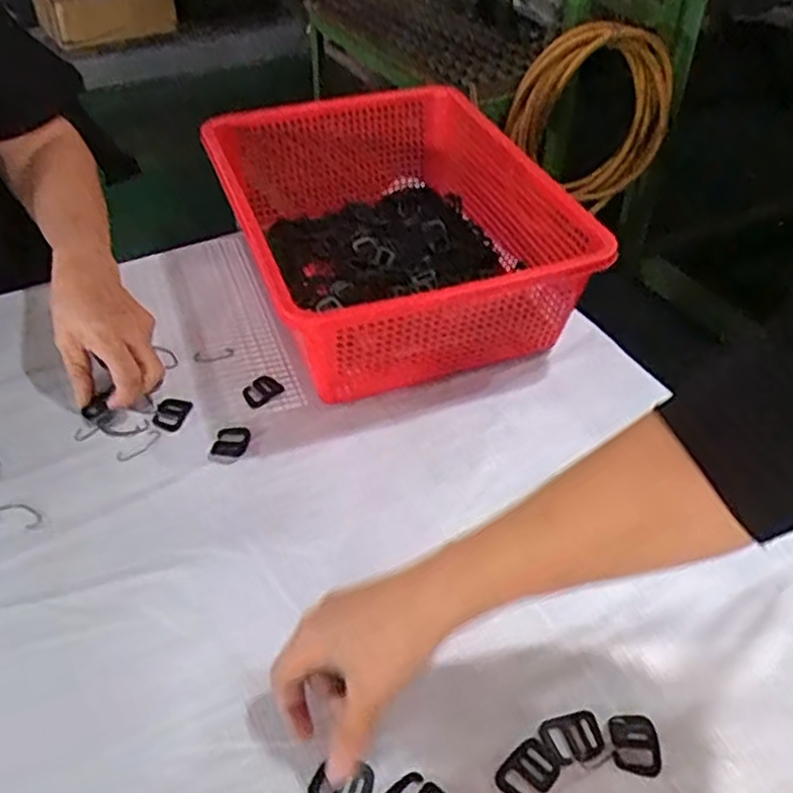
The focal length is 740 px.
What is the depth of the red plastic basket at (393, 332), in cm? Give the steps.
Edges: (277, 315), (609, 231)
Physical size ≈ 31.7 cm
Apparent size = √((609 - 277)² + (315 - 231)²) = 342 px
Depth = focal length · physical size / apparent size = 740 · 31.7 / 342 = 68.6 cm
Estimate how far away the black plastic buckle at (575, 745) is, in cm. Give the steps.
Edges: (545, 747), (599, 728)
Physical size ≈ 3.3 cm
Apparent size = √((599 - 545)² + (747 - 728)²) = 57 px
Depth = focal length · physical size / apparent size = 740 · 3.3 / 57 = 42.8 cm
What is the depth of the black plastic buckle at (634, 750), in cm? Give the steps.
Edges: (636, 715), (636, 775)
Physical size ≈ 3.4 cm
Apparent size = 775 - 715 = 60 px
Depth = focal length · physical size / apparent size = 740 · 3.4 / 60 = 41.9 cm
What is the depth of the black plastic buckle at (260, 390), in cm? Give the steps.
Edges: (246, 403), (279, 382)
Physical size ≈ 3.2 cm
Apparent size = √((279 - 246)² + (403 - 382)²) = 39 px
Depth = focal length · physical size / apparent size = 740 · 3.2 / 39 = 60.7 cm
